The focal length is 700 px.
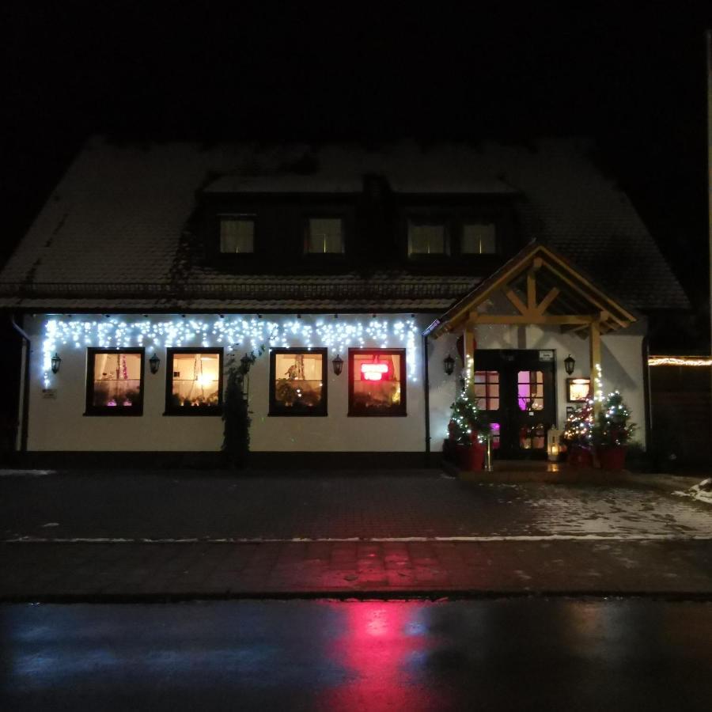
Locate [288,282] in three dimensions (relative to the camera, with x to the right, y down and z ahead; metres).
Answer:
(-1.50, -1.62, 15.55)

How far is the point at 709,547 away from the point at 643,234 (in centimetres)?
1017

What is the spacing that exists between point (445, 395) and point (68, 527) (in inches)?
322

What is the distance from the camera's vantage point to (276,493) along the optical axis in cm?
1206

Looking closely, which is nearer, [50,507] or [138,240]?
[50,507]

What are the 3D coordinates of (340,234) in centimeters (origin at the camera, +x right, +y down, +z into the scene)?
(-36, -280, 1620)

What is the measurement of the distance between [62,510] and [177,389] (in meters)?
4.97

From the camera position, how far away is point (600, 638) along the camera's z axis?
5566mm

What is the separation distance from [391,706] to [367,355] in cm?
1111

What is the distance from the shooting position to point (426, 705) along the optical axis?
170 inches

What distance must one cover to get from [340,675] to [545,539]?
4601 mm

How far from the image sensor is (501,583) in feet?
22.7

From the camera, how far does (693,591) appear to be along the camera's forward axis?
6695 millimetres

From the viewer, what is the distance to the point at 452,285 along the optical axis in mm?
15461

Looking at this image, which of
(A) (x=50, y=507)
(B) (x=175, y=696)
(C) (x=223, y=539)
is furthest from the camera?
(A) (x=50, y=507)

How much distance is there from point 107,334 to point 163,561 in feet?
27.9

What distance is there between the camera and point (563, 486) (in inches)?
499

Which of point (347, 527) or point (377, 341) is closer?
point (347, 527)

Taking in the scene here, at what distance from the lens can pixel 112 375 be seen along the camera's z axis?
15297 mm

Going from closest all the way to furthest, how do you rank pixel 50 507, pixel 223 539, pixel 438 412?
pixel 223 539, pixel 50 507, pixel 438 412

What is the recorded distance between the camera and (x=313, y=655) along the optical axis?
17.0 ft

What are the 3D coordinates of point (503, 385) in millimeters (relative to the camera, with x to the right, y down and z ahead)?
(3255, 655, 15508)
